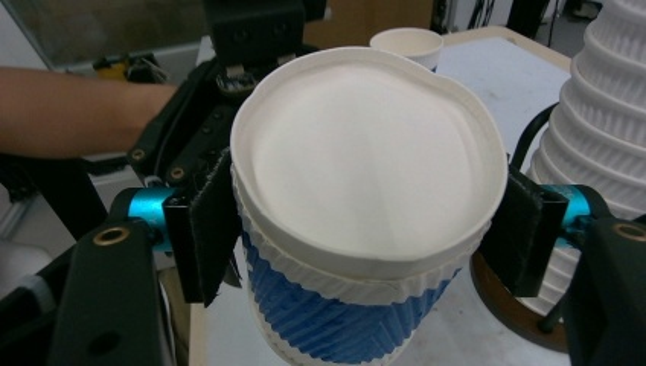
(1) How far back from the lens is the spot at pixel (281, 128), in inches? Answer in a sentence.
Solution: The distance from the camera to the spot at pixel (281, 128) comes out to 3.2 inches.
(2) If I'm looking through this camera, how far away is the spot at pixel (602, 28), in inches? Answer in a sentence.
Solution: In this image, the depth of the spot at pixel (602, 28) is roughly 5.3 inches.
(3) Tell me the distance from the viewpoint to the spot at pixel (579, 171). Give it in inches. Answer in a sentence.
Solution: The spot at pixel (579, 171) appears at a camera distance of 6.1 inches.
